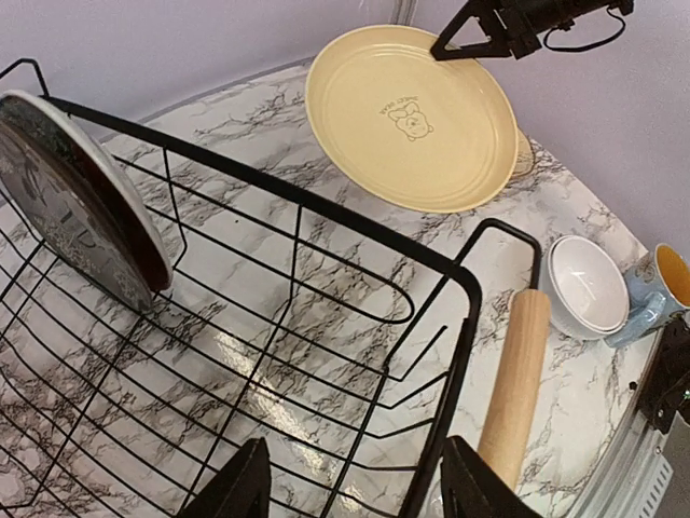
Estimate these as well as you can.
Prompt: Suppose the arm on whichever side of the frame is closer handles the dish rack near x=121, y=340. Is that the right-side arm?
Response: no

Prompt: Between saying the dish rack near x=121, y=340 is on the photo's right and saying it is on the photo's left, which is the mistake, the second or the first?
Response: the first

